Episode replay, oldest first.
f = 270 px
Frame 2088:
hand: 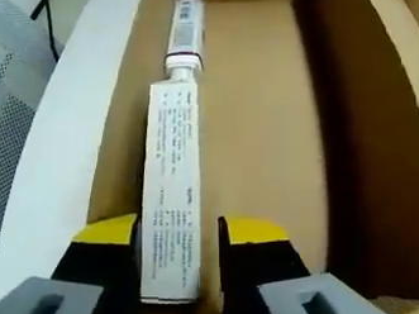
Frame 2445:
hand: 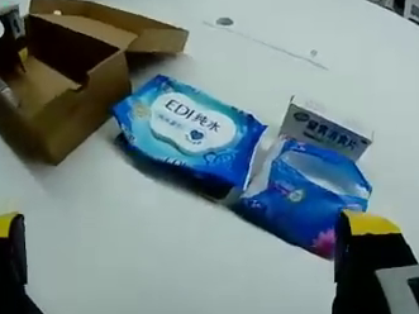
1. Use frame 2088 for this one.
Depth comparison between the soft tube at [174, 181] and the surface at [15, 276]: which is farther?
the surface at [15, 276]
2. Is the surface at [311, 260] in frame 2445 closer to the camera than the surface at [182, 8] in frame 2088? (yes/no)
no
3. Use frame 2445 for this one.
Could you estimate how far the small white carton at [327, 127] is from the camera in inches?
11.9 inches
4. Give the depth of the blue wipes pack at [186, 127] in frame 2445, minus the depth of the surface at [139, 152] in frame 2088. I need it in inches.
6.3 inches
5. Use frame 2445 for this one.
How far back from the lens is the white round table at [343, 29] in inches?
22.5 inches
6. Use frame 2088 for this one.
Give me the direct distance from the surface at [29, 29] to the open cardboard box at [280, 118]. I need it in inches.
10.7 inches
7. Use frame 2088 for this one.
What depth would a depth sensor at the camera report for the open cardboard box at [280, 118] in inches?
7.9 inches
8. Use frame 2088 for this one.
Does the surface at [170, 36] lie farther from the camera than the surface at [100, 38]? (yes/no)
no
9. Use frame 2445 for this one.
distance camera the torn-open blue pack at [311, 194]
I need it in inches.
9.6 inches
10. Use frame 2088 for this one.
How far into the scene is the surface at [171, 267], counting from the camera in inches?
4.3 inches
